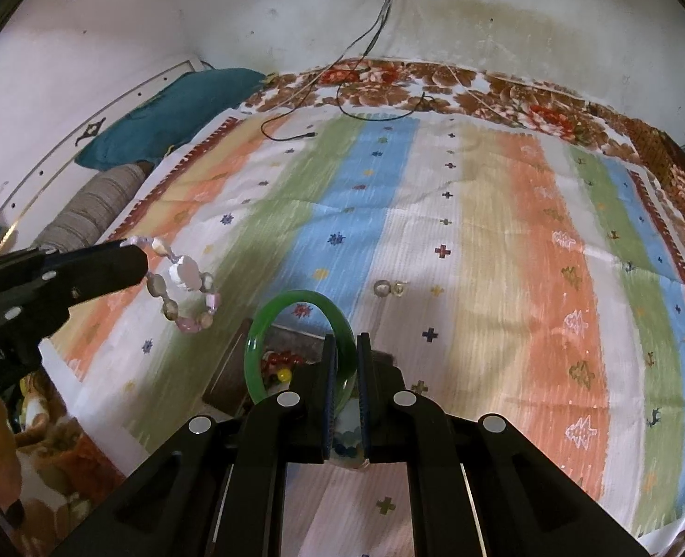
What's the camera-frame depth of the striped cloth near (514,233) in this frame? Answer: 14 in
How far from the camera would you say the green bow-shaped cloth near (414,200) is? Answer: not found
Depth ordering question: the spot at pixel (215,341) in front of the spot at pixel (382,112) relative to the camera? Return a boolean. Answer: true
